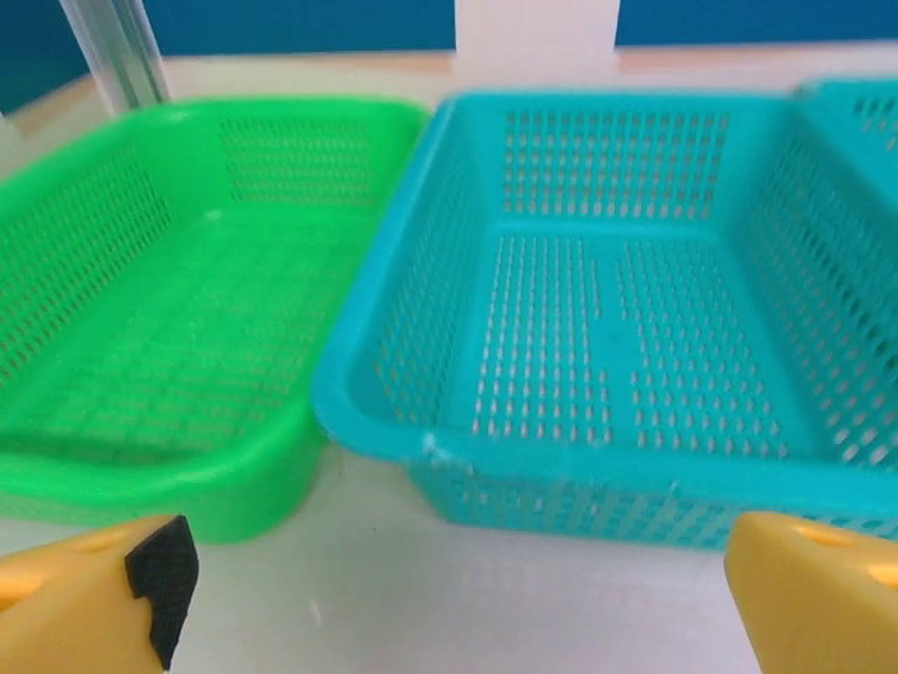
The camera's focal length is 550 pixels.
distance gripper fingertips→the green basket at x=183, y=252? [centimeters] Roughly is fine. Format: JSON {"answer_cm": 43}
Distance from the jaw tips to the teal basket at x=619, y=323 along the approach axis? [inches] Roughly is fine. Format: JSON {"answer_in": 10}
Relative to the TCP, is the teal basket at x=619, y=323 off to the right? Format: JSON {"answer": true}
